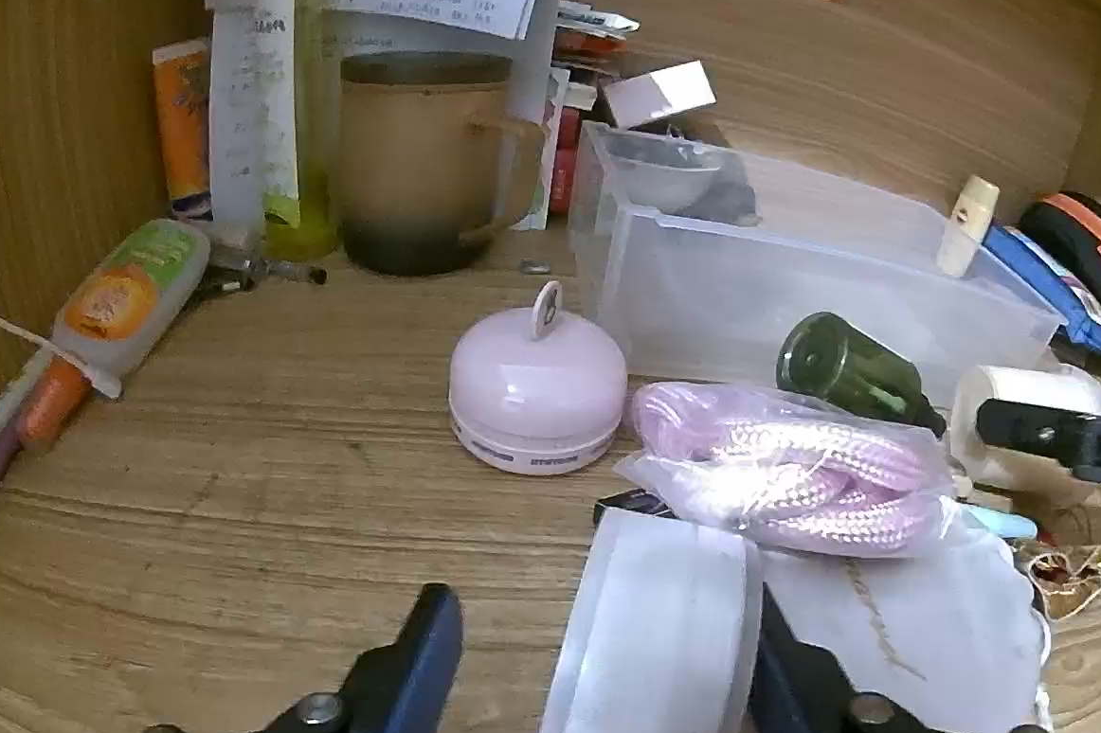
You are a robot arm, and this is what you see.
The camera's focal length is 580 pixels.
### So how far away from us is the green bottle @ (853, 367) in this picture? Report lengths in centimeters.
20.7 centimeters

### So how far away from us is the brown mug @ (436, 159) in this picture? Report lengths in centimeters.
24.4 centimeters

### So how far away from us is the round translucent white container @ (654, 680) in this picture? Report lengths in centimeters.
8.7 centimeters

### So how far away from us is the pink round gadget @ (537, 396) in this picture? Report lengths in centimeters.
18.0 centimeters

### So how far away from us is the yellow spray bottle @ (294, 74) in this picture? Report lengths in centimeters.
21.8 centimeters

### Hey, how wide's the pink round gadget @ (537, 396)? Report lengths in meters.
0.063 meters

